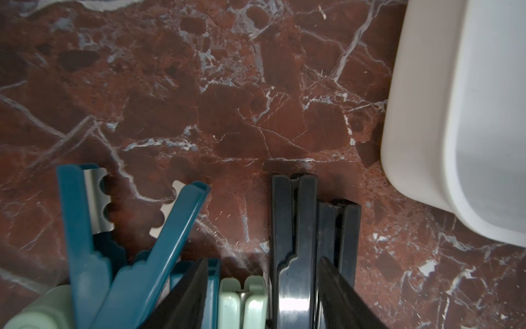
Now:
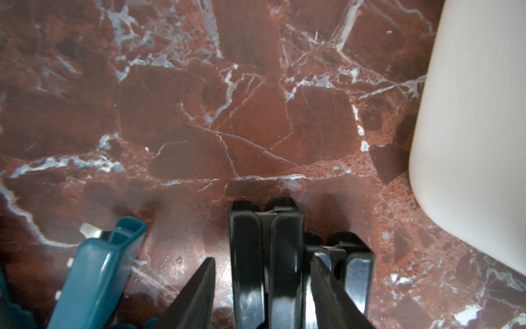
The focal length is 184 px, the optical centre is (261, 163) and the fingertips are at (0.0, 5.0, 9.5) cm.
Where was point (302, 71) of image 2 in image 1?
[313, 93]
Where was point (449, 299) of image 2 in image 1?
[414, 255]
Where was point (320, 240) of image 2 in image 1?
[326, 200]
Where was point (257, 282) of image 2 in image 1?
[288, 222]
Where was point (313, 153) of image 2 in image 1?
[319, 145]
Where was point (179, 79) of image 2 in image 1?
[238, 94]
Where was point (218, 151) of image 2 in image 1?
[259, 140]
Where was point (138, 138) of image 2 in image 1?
[209, 129]
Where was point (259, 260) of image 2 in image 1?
[289, 208]
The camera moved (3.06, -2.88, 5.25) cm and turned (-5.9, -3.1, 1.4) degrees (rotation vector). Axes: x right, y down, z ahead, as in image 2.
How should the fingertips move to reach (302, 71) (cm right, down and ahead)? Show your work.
In image 1: (313, 93)
Lens distortion: small
Corrected for the turn = (313, 93) rotated by (5.9, 3.1, -1.4) degrees = (325, 67)
Parallax in x = 325 - 302 = 23 px
Pixels from centre = 325 - 261 = 64 px
Depth = (focal length * move right - pixels from centre * move ahead) / parallax = (184 * 3.06 - 64 * 5.25) / 23 = (563.04 - 336) / 23 = 227.04 / 23 = 9.9 cm
Right of the camera ≈ 2.2 cm
Down from the camera ≈ -4.6 cm
Offset = (right, down, depth) - fingertips = (2.2, -4.6, 9.9) - (0.0, 5.0, 9.5) = (2.2, -9.6, 0.4) cm
Would closing now pinch that exact spot? no
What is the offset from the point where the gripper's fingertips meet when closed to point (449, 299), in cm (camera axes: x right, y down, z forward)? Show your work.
In image 1: (414, 255)
Lens distortion: small
Corrected for the turn = (414, 255) rotated by (5.9, 3.1, -1.4) degrees = (426, 232)
Parallax in y = 232 - 299 = -67 px
Pixels from centre = 232 - 163 = 69 px
Depth = (focal length * move down - pixels from centre * move ahead) / parallax = (184 * (-2.88) - 69 * 5.25) / (-67) = (-529.92 - 362.25) / (-67) = -892.17 / (-67) = 13.3 cm
Right of the camera ≈ 13.6 cm
Down from the camera ≈ 9.2 cm
Offset = (right, down, depth) - fingertips = (13.6, 9.2, 13.3) - (0.0, 5.0, 9.5) = (13.6, 4.2, 3.8) cm
Would closing now pinch that exact spot? no
